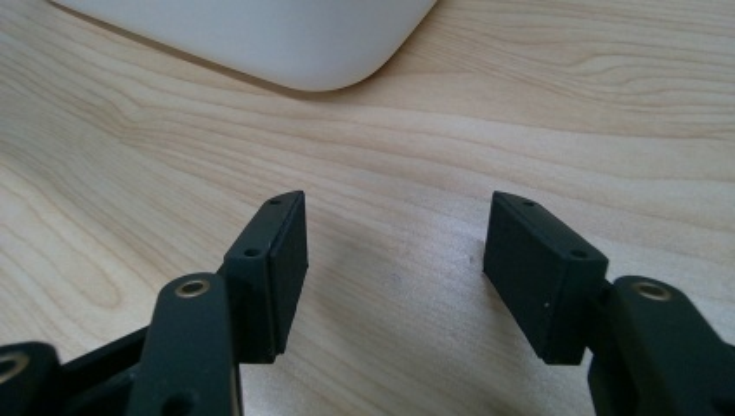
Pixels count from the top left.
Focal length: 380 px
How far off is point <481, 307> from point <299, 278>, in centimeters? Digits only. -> 5.0
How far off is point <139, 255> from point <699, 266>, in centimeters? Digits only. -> 16.7
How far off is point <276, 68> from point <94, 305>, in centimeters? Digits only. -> 9.8
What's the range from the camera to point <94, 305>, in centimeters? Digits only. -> 11.9
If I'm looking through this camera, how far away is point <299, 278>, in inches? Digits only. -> 3.5
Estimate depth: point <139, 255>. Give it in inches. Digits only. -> 5.0
